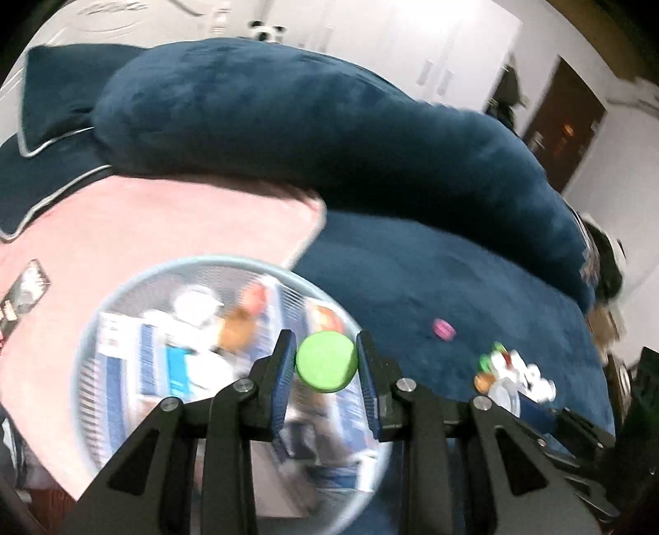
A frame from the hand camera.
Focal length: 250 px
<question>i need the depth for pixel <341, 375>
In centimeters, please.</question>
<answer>Around 10.8 centimeters.</answer>
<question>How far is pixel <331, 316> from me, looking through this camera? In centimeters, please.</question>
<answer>It's 20.5 centimeters away.</answer>
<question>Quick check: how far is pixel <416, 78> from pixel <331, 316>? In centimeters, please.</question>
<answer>Around 169.1 centimeters, point to point.</answer>
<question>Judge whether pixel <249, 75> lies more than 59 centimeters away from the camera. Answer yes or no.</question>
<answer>No</answer>
